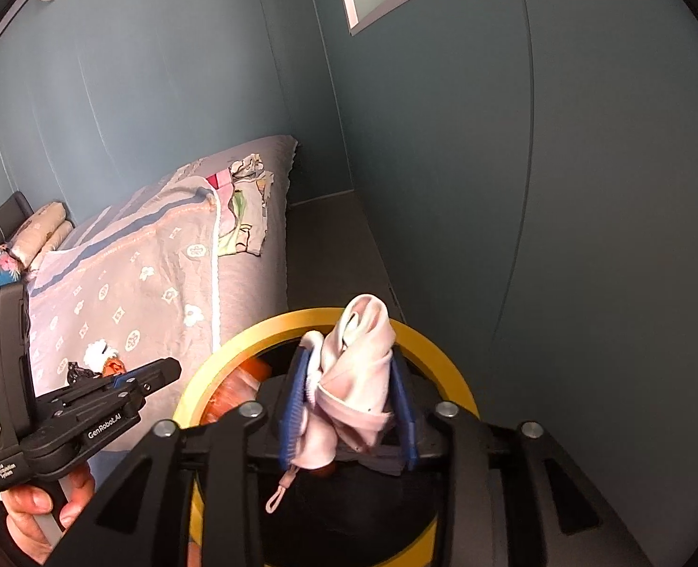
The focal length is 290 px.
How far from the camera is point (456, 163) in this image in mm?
312

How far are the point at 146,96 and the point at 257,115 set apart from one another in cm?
72.1

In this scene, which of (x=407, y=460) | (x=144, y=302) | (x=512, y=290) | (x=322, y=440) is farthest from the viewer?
(x=144, y=302)

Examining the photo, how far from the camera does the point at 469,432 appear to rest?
2.61 inches

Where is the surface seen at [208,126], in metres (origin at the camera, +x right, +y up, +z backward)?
(-0.795, 0.883, -1.323)

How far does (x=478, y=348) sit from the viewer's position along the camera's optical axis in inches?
14.91

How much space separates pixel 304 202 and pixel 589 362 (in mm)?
1736

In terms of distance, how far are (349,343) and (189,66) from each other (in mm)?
1750

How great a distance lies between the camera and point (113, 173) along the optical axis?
1323mm

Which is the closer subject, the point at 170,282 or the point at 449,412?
the point at 449,412

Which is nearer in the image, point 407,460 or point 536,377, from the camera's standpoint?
point 407,460

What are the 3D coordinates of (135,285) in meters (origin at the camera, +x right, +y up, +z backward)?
(-0.482, -0.005, -0.527)

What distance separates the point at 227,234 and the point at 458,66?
54.1 cm

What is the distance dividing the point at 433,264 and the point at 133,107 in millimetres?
1825

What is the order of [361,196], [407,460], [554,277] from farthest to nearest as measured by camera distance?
[361,196], [554,277], [407,460]

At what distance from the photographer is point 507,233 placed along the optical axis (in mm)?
247

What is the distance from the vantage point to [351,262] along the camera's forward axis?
1234 millimetres

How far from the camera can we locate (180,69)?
41.43 inches

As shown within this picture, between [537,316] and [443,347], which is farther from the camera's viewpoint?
[443,347]

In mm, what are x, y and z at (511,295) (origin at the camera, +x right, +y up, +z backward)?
(166, -13, -265)

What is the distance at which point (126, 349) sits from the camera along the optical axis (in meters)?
0.41

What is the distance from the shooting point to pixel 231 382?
27.4 cm

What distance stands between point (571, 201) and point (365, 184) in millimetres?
1090
